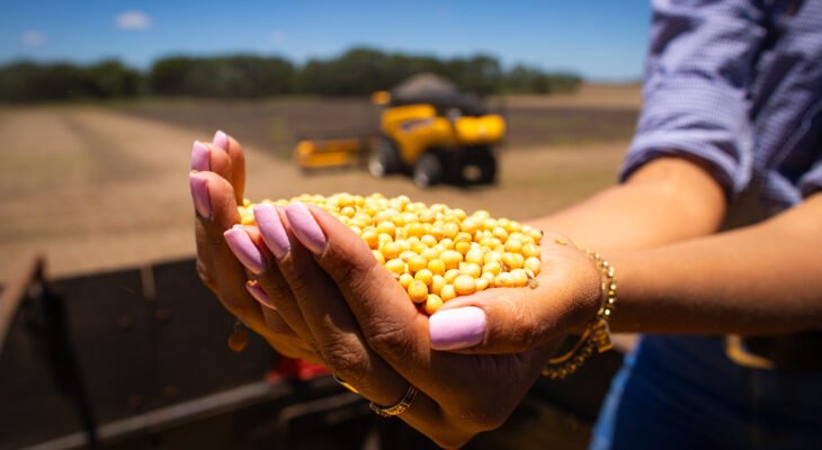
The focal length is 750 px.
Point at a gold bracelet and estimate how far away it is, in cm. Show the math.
Location: (592, 329)
Endpoints: (564, 377), (609, 263)
Size in pixels = √((609 - 564)² + (377 - 263)²) = 123 px
True size ≈ 5.5 cm
Distance from the camera = focal length · true size / size in pixels = 750 · 5.5 / 123 = 33.5 cm
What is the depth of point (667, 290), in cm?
33.3
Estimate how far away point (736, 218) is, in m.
0.463
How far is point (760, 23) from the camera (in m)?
0.451
